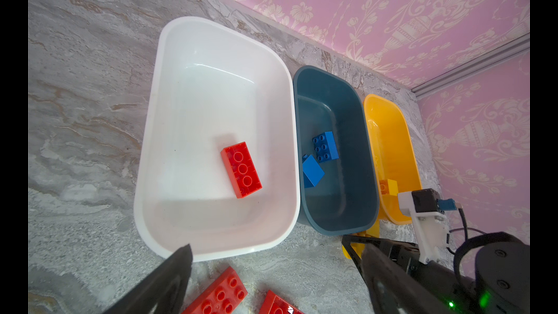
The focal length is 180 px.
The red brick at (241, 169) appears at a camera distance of 238 mm.
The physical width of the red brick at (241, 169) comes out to 35 mm.
